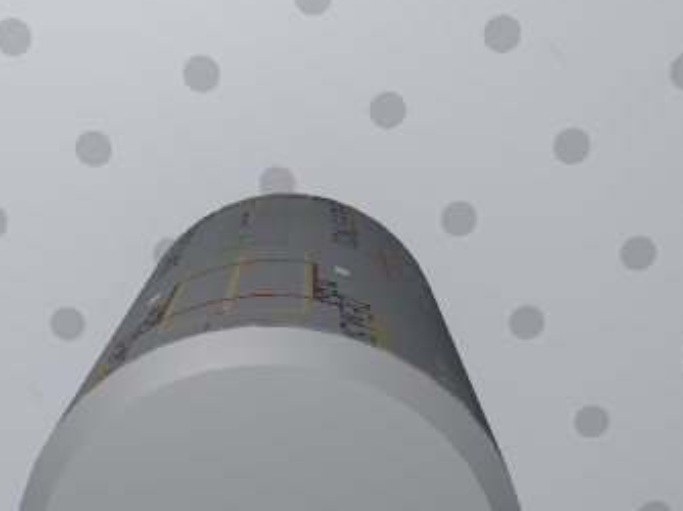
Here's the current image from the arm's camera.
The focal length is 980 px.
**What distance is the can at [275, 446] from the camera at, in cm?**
13.3 cm.

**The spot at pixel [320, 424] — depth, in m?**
0.132 m.

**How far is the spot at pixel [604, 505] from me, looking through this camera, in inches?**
10.2 in.

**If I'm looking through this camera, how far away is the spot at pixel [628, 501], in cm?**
25.8 cm.

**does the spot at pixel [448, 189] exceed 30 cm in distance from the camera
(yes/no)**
No.

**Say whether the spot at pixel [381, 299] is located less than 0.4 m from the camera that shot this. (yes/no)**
Yes.

